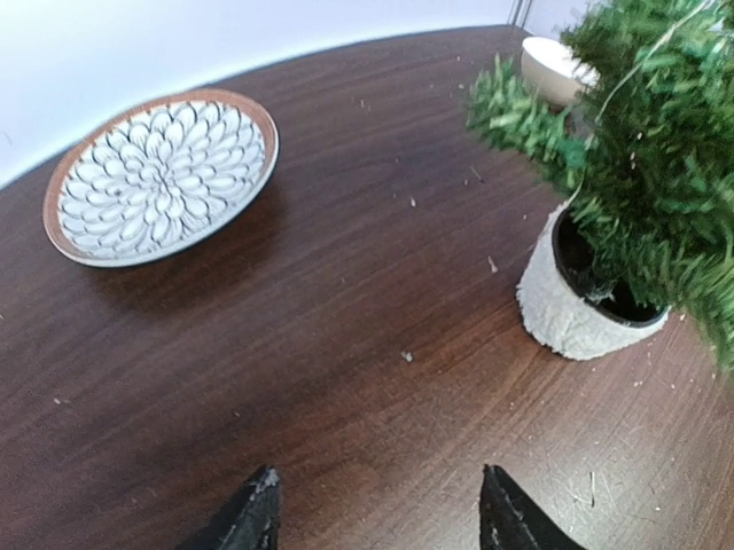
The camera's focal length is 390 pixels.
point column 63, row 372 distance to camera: 0.203m
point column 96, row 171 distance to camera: 0.277m
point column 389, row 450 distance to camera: 0.209m
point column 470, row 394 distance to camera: 0.231m
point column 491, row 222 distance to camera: 0.308m
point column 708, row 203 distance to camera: 0.091m
